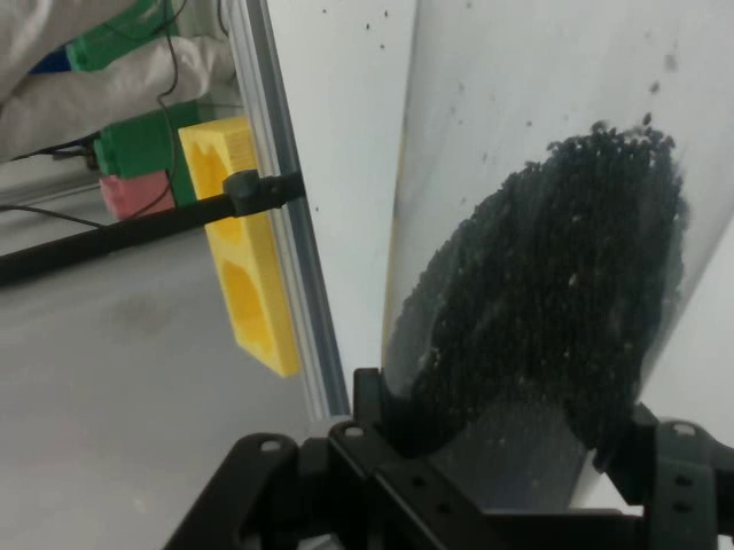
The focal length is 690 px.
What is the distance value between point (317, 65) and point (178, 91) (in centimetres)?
150.9

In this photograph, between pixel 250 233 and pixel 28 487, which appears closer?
pixel 250 233

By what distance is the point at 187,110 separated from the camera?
2.21 m

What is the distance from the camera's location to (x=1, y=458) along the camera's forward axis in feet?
3.71

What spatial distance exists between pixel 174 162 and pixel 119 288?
603mm

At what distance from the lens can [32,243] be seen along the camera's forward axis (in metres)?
2.42

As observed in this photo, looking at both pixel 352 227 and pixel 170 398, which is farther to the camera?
pixel 170 398

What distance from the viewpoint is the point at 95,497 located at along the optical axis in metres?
1.00

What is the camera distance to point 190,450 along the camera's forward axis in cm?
106.0

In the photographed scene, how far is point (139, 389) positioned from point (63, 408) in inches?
5.18

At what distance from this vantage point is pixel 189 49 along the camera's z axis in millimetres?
1900

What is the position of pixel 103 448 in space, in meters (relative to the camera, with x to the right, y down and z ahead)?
(-0.418, 0.277, 1.112)

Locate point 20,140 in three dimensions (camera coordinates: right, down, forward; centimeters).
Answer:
(-83.7, -32.6, 169.0)

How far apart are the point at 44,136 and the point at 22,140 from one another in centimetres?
5.0

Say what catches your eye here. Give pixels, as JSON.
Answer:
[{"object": "jar", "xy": [551, 287]}]

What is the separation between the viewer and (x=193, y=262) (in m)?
1.87

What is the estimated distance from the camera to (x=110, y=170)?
85.33 inches

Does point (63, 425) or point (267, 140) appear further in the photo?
point (63, 425)
